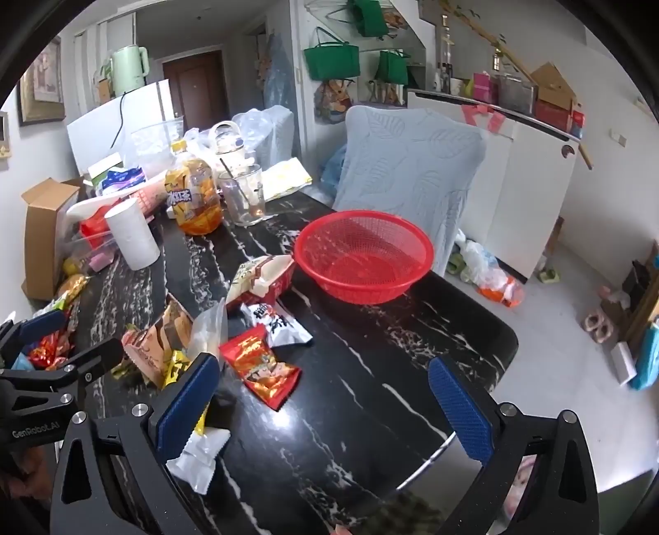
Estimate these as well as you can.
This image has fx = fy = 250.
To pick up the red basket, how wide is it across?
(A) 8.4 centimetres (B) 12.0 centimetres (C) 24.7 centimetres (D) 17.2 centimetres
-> D
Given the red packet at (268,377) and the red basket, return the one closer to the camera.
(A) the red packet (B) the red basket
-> A
